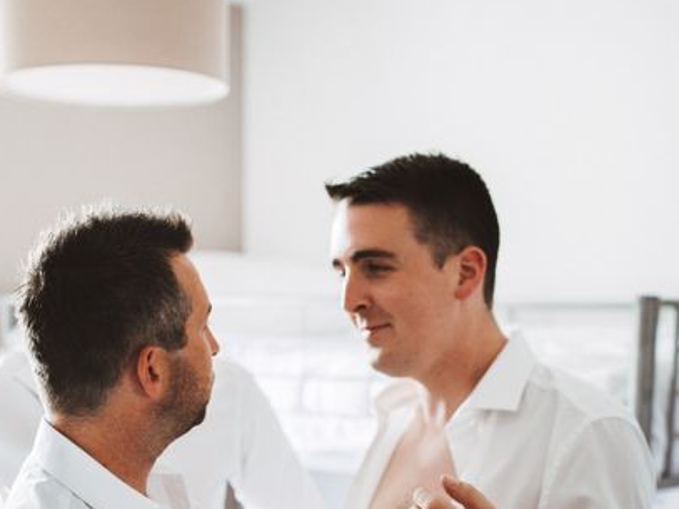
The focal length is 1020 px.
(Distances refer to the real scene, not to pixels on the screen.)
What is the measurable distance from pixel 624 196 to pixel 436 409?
116 inches

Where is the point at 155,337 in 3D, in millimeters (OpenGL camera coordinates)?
(-204, -93, -1132)

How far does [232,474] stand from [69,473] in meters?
0.84

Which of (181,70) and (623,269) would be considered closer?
(181,70)

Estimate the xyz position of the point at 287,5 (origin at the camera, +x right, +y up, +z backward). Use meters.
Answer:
(-0.28, 1.35, -5.49)

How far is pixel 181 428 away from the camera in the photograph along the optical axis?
3.89 feet

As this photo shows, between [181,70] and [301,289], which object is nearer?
[181,70]

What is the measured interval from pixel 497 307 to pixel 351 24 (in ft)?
6.40

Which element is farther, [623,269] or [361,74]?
[361,74]

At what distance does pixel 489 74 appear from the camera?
4768mm

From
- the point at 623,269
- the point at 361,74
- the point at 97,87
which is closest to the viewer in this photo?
the point at 97,87

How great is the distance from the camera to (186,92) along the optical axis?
243 cm

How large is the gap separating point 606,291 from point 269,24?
239cm

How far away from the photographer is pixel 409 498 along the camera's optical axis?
1576 millimetres

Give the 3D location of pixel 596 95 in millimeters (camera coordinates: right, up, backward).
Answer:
(1098, 679, -4407)

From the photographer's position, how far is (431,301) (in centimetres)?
155

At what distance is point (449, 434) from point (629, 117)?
3.09m

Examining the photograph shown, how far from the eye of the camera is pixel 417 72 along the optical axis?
5.02 metres

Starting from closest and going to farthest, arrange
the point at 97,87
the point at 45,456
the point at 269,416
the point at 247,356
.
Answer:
the point at 45,456
the point at 269,416
the point at 97,87
the point at 247,356

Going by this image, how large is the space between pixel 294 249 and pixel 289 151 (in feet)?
1.76

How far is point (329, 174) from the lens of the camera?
541 centimetres

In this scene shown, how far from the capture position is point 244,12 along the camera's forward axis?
5669 millimetres

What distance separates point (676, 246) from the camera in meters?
4.19
